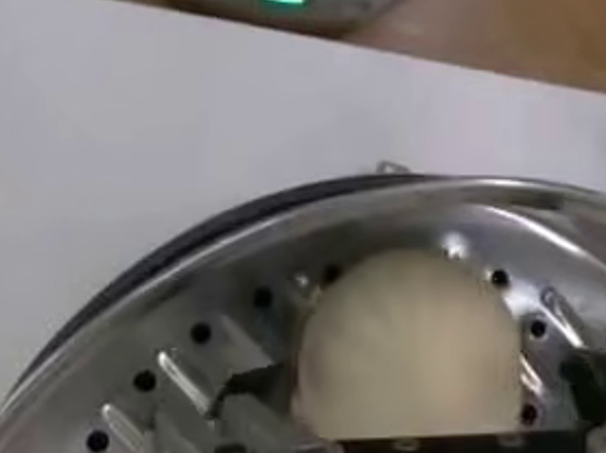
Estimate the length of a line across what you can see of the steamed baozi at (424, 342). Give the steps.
Actual size: about 6.9 cm
Opposite edges: (300, 347), (521, 339)
Size in the image = sqrt((521 - 300)^2 + (347 - 339)^2) = 221 px
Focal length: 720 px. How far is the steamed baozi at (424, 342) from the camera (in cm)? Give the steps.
Distance from the camera = focal length * actual size / size in the image = 720 * 6.9 / 221 = 22.5 cm
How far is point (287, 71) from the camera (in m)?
0.379
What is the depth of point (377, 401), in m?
0.202
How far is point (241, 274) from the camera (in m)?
0.230
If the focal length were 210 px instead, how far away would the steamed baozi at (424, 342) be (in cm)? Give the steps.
Distance from the camera = focal length * actual size / size in the image = 210 * 6.9 / 221 = 6.6 cm
